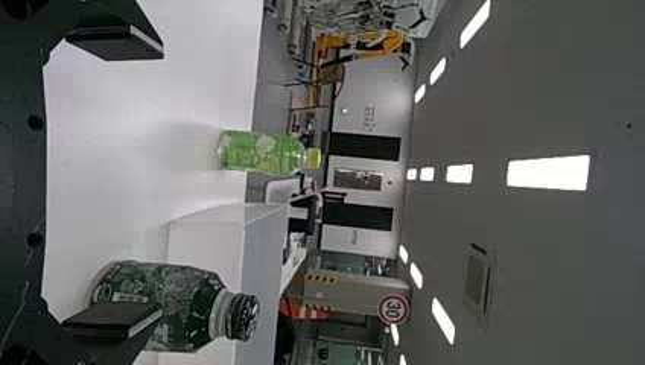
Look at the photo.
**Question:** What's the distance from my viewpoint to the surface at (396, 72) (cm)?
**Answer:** 753.1 cm

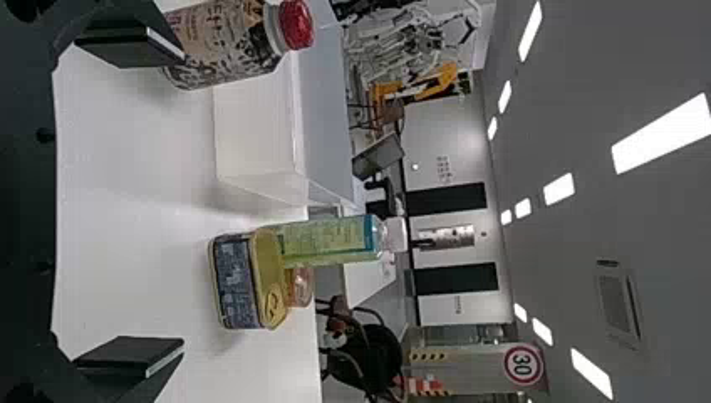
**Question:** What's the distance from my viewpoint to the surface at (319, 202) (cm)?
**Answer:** 54.3 cm

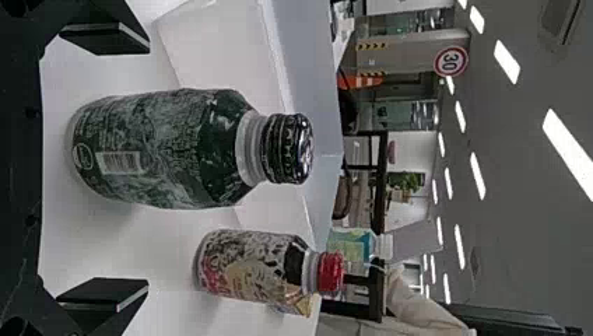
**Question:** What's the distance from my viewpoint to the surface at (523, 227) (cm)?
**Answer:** 418.0 cm

